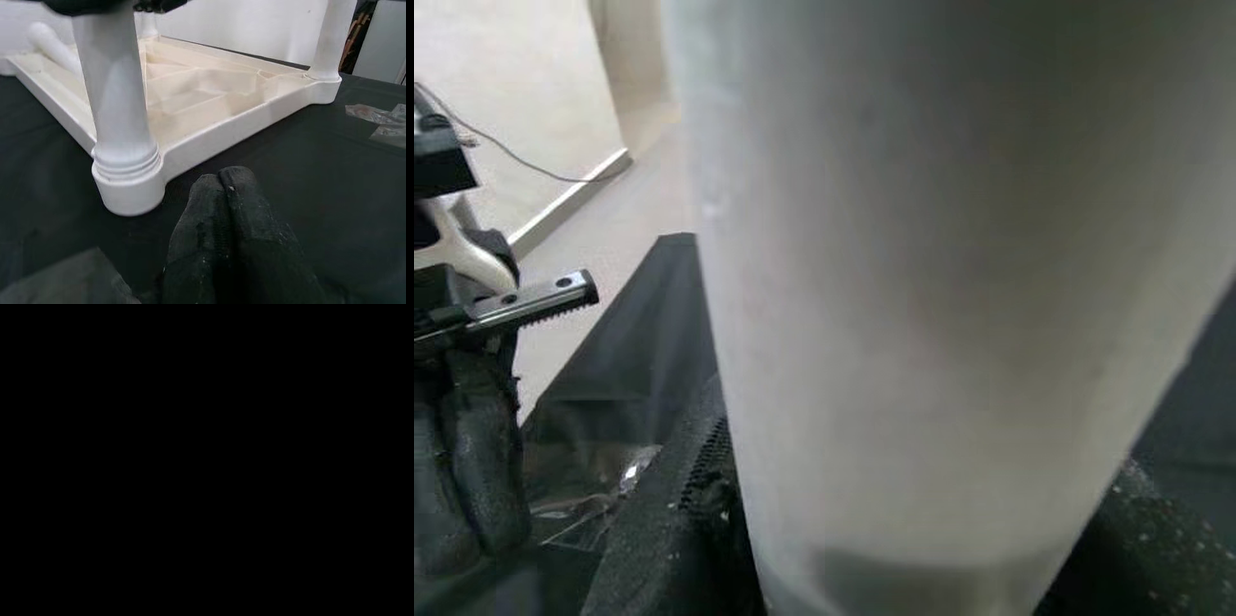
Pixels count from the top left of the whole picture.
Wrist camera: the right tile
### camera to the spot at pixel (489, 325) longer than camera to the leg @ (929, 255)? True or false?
true

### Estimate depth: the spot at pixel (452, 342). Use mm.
about 175 mm

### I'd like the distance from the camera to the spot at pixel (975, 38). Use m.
about 0.033 m

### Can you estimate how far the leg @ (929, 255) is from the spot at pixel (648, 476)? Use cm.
about 4.5 cm

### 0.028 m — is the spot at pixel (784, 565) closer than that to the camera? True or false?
false

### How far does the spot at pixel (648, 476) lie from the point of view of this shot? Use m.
about 0.063 m

